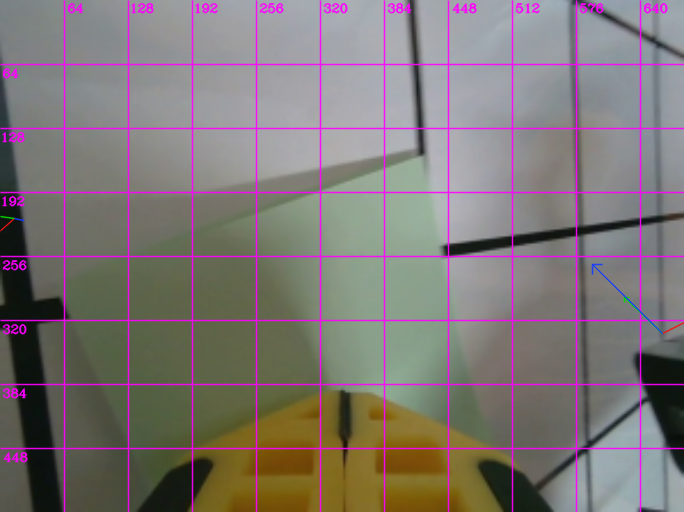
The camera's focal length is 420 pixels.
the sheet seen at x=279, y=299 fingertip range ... 2.9cm
